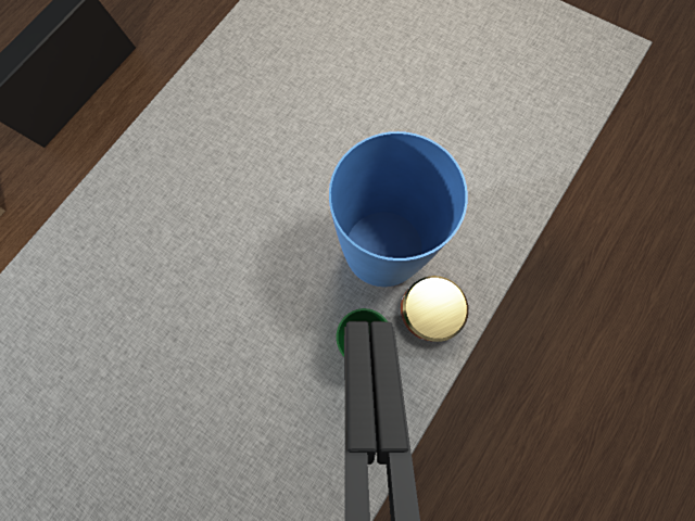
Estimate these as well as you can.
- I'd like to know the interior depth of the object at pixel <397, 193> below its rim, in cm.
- 19.2 cm
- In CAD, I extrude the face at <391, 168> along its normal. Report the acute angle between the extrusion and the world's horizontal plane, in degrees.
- 1 degree
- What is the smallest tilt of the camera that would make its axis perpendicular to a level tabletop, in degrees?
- 13 degrees
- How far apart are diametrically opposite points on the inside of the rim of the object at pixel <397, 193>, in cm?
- 11.9 cm
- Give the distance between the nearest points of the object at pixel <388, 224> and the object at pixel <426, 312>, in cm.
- 0.8 cm
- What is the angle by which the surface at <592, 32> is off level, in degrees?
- 0 degrees
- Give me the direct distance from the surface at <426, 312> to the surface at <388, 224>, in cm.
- 14.0 cm
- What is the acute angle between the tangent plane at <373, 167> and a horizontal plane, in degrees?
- 89 degrees
